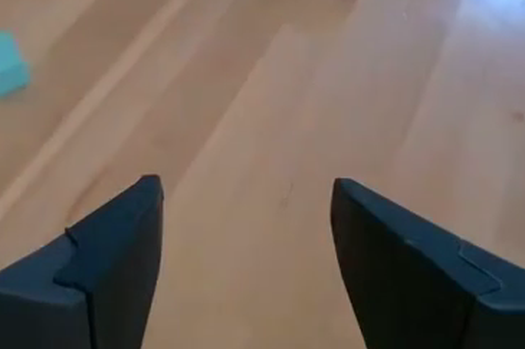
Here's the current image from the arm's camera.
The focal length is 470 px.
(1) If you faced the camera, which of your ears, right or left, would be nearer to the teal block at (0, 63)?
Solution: right
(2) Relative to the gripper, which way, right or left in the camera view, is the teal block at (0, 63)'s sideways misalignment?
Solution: left
